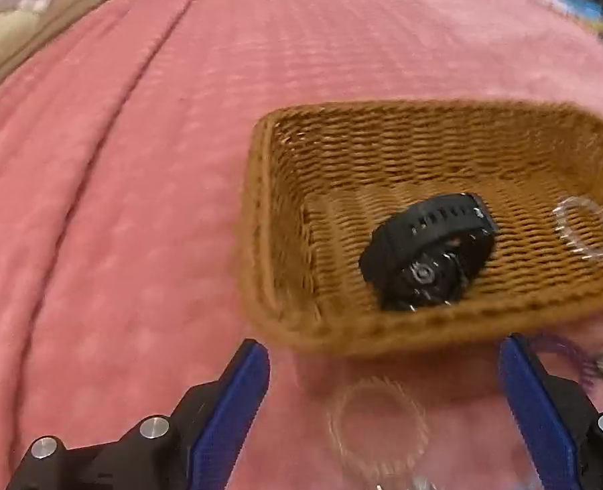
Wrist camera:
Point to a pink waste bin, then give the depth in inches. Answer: can't see any pink waste bin
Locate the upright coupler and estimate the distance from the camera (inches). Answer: not visible
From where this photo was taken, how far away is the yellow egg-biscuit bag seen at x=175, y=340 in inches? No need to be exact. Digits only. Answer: not visible
